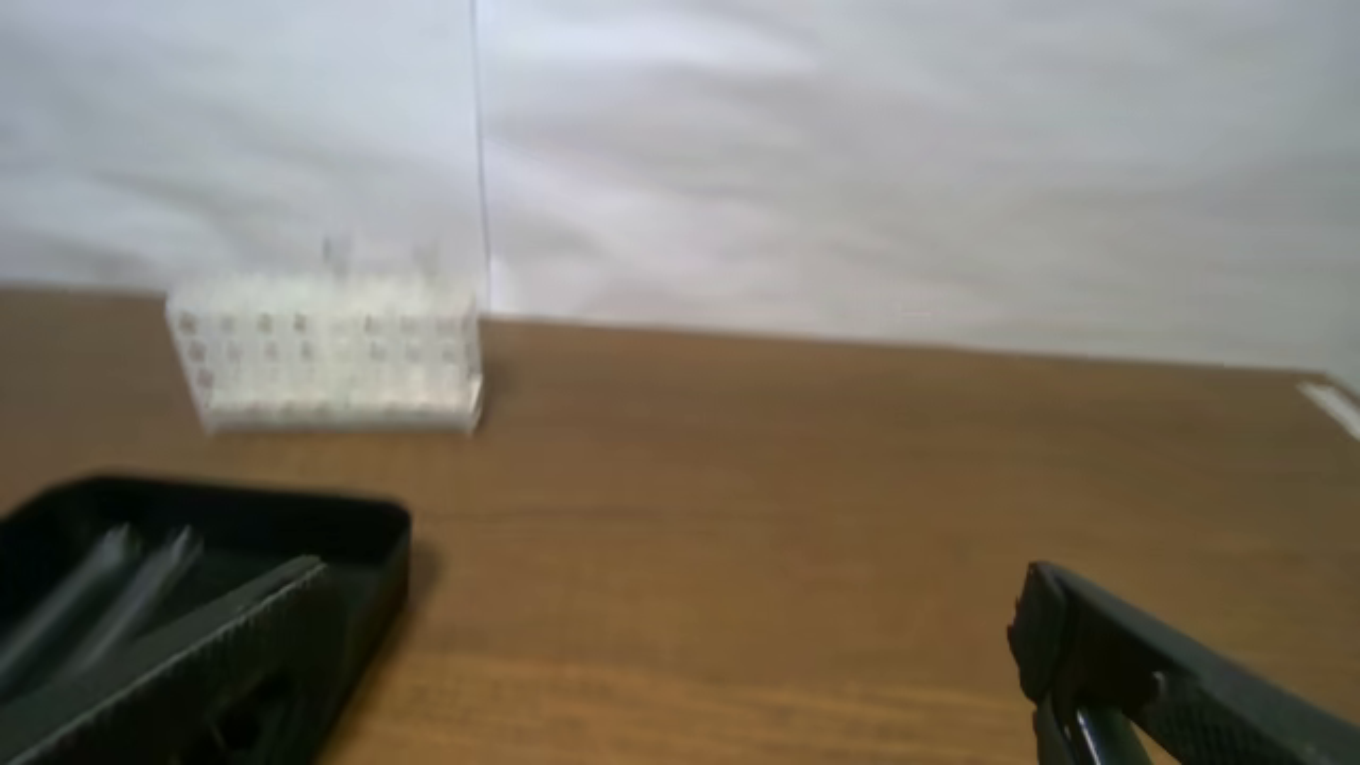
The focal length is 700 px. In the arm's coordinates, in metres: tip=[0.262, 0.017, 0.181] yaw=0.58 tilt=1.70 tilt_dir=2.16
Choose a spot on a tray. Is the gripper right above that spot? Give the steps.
Tray: at (215, 506)
Going straight down, the gripper lands: below the image
Gap right in the image ~ -0.242 m
Gap up in the image ~ 0.191 m
Image right, in the arm's axes = (cos(yaw), sin(yaw)) = (cos(0.58), sin(0.58)) = (0.836, 0.548)
Image up, in the arm's axes = (-sin(yaw), cos(yaw)) = (-0.548, 0.836)
Move = gap right * image right + gap up * image up = -0.242 * (0.836, 0.548) + 0.191 * (-0.548, 0.836) = (-0.307, 0.027) m
Goal = tip + move = (0.262, 0.017) + (-0.307, 0.027) = (-0.045, 0.044) m
Distance to move = sqrt((-0.307)**2 + 0.027**2) = 0.308 m
Lined up (within 0.02 m)? 0.308 >= 0.02, so no
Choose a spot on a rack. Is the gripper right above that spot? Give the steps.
Rack: at (326, 351)
Going straight down, the gripper lands: below the image
Gap right in the image ~ -0.247 m
Gap up in the image ~ 0.317 m
Image right, in the arm's axes = (cos(yaw), sin(yaw)) = (cos(0.58), sin(0.58)) = (0.836, 0.548)
Image up, in the arm's axes = (-sin(yaw), cos(yaw)) = (-0.548, 0.836)
Move = gap right * image right + gap up * image up = -0.247 * (0.836, 0.548) + 0.317 * (-0.548, 0.836) = (-0.380, 0.130) m
Goal = tip + move = (0.262, 0.017) + (-0.380, 0.130) = (-0.118, 0.147) m
Distance to move = sqrt((-0.380)**2 + 0.130**2) = 0.402 m
Lined up (within 0.02 m)? 0.402 >= 0.02, so no
